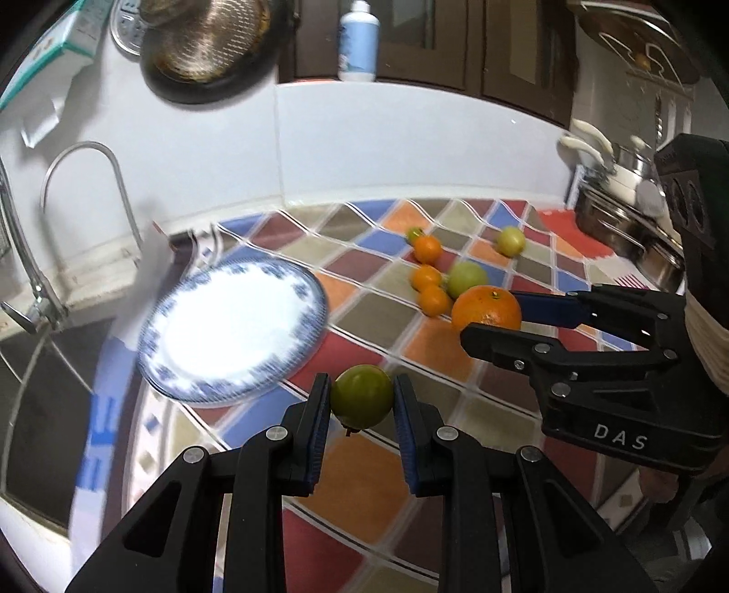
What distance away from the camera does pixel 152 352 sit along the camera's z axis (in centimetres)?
22.2

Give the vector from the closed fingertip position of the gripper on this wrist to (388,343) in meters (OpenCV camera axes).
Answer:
(0.025, -0.004, 0.127)

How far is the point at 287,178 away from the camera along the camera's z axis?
1.278 feet

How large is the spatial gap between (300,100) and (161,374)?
388mm

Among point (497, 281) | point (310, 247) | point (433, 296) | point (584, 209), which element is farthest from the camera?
point (584, 209)

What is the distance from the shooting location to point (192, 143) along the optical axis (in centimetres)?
30.0

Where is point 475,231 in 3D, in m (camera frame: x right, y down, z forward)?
(0.202, -0.140, 0.453)

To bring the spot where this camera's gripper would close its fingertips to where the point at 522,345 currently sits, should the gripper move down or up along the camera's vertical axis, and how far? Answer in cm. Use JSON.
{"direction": "up", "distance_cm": 1.8}

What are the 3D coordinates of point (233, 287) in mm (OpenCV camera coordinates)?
(-154, -28, 312)

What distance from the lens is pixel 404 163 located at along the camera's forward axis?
42.6 cm

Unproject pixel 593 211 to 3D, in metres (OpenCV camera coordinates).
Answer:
(0.555, -0.234, 0.466)

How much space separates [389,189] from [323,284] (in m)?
0.23

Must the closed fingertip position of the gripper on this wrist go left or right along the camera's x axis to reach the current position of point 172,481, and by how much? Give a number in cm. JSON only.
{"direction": "left", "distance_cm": 4.8}

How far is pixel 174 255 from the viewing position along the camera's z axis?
1.200 ft

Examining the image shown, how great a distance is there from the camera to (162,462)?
0.503ft

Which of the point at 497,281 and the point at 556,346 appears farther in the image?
the point at 497,281

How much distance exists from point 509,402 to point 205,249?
44.8 cm

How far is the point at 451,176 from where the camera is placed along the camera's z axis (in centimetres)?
46.3

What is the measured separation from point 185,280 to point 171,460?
0.759 feet

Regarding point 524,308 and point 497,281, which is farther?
point 497,281

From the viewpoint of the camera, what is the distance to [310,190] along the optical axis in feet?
1.36

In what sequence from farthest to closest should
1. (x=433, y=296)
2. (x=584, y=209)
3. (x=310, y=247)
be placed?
(x=584, y=209) → (x=310, y=247) → (x=433, y=296)

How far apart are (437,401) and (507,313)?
0.10m

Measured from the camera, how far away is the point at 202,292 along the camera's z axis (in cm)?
30.2

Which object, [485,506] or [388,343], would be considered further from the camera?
[388,343]

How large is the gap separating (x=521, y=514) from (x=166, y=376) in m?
0.27

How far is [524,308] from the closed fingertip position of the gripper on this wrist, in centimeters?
10.8
